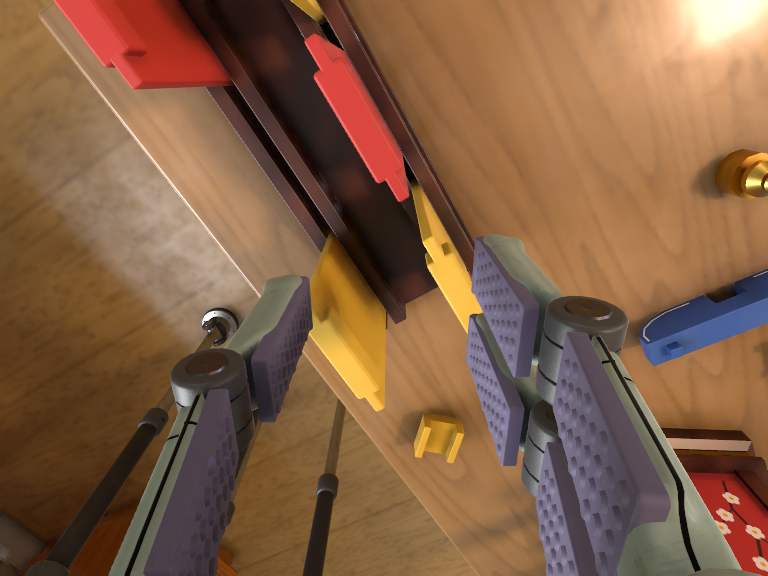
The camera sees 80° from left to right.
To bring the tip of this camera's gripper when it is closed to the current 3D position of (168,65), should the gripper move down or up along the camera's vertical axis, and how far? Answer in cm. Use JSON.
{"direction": "up", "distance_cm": 10.1}

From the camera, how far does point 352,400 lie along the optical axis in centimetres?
36.9

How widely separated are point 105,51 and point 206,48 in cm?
9.3

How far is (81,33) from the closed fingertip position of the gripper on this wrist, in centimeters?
14.2

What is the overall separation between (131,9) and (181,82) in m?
0.03

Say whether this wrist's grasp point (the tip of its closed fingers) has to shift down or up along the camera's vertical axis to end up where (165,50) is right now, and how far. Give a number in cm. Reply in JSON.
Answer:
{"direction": "up", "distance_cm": 11.0}

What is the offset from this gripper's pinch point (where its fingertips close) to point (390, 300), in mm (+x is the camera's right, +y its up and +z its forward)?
(2, 3, 170)

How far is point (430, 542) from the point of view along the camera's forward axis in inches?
63.84

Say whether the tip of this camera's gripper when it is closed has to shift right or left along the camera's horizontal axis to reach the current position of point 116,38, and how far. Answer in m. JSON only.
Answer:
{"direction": "left", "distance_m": 0.091}

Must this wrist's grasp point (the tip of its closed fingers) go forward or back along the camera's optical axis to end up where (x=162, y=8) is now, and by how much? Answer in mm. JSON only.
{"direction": "forward", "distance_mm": 77}

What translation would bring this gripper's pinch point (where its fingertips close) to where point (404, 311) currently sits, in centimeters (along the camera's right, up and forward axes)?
(1.2, -0.5, 18.0)

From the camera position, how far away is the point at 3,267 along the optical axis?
1.19 m

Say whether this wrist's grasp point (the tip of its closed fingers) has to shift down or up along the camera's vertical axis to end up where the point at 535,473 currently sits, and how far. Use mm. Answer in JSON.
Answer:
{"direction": "down", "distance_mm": 30}

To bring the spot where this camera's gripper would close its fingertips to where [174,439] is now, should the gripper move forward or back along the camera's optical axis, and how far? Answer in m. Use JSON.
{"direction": "back", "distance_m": 0.049}

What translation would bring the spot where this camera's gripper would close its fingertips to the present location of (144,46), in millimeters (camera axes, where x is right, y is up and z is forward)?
(-88, 99, 34)

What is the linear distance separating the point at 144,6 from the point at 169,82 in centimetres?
4.3

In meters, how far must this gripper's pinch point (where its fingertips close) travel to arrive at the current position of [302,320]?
0.03

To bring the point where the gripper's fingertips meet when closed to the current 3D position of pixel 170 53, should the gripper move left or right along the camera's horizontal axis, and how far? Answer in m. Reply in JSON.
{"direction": "left", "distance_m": 0.091}

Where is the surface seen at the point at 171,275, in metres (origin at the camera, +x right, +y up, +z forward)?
(-0.560, 0.033, 1.199)

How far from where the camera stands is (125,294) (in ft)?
4.01
